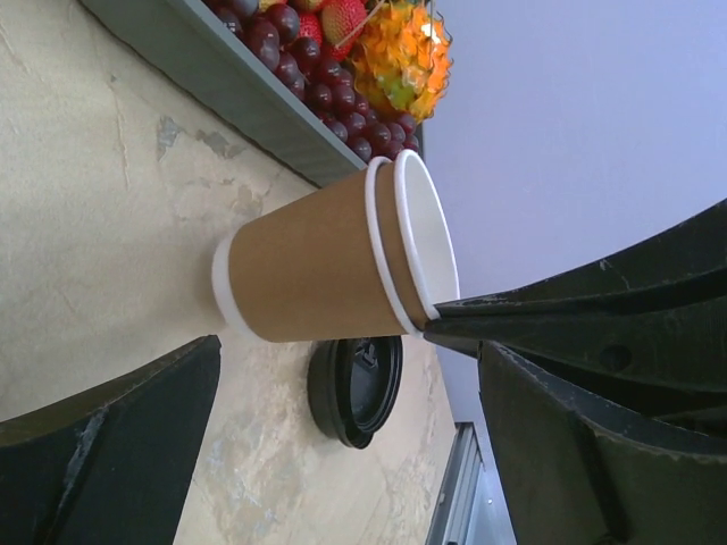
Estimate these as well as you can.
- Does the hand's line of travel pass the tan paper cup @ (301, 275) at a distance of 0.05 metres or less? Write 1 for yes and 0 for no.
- 1
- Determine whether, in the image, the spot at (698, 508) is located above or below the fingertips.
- Below
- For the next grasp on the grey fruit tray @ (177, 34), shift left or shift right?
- Left
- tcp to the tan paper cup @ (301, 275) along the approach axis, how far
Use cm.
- 5 centimetres
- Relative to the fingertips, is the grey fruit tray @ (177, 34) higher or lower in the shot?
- Higher
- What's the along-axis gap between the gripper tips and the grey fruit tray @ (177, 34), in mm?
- 129 millimetres
